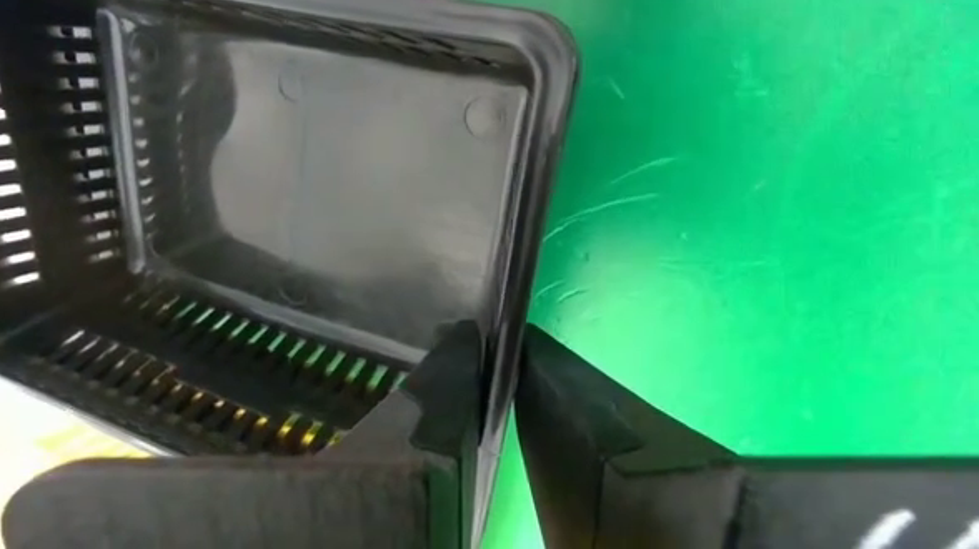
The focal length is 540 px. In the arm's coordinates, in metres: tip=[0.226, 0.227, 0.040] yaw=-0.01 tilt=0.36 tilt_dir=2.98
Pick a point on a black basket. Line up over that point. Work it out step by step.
Black basket: at (313, 167)
Where the gripper would land: (543, 282)
Offset right in the picture ≈ -0.067 m
Offset up in the picture ≈ 0.029 m
Picture right, in the arm's axes = (cos(yaw), sin(yaw)) = (cos(-0.01), sin(-0.01)) = (1.000, -0.010)
Picture up, in the arm's axes = (-sin(yaw), cos(yaw)) = (0.010, 1.000)
Move = offset right · picture right + offset up · picture up = -0.067 · (1.000, -0.010) + 0.029 · (0.010, 1.000) = (-0.067, 0.030) m
Goal = tip + move = (0.226, 0.227) + (-0.067, 0.030) = (0.159, 0.257) m
Distance to move = √((-0.067)² + 0.030²) = 0.073 m
Lined up to begin with (within 0.02 m)? 0.073 ≥ 0.02, so no
